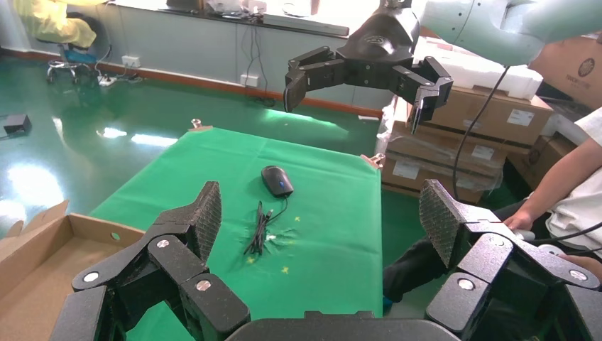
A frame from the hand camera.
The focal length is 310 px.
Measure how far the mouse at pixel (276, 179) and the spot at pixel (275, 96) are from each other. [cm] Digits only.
240.3

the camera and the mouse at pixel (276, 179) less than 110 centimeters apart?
Yep.

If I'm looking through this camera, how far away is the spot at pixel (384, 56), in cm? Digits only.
31.3

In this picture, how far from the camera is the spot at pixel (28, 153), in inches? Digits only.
78.1

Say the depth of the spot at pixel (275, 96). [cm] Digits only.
301.3

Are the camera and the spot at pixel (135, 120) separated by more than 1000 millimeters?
Yep.

